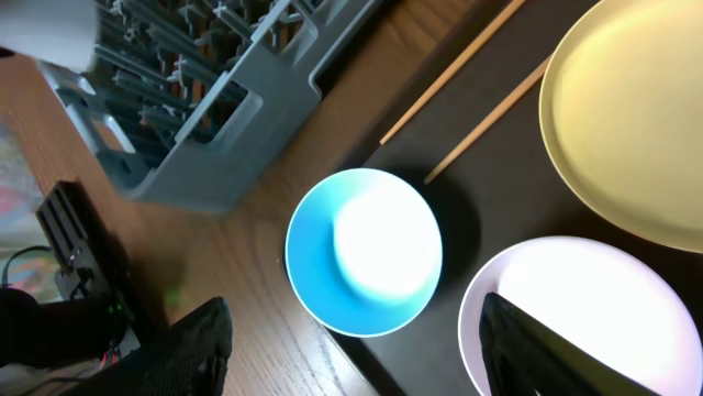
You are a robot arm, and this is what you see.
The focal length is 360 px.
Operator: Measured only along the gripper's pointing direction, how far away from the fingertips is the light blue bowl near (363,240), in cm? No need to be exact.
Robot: 19 cm.
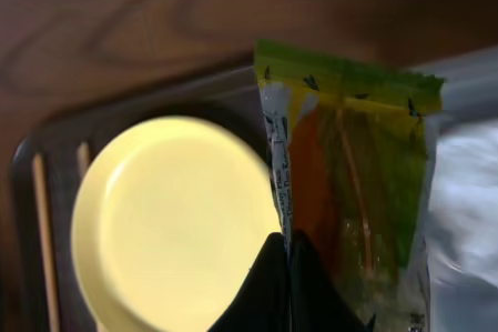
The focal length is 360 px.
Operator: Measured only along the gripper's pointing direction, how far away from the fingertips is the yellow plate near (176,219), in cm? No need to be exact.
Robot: 15 cm.
